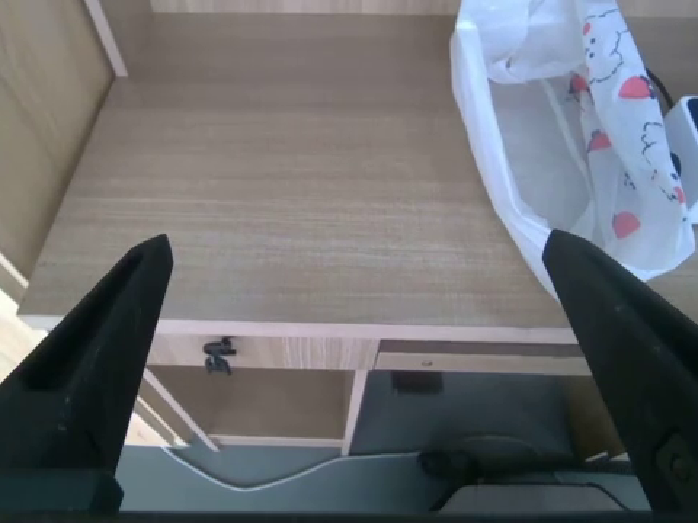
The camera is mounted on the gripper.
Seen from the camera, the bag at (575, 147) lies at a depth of 553mm.
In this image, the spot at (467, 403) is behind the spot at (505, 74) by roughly 550mm.
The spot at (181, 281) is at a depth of 427mm.
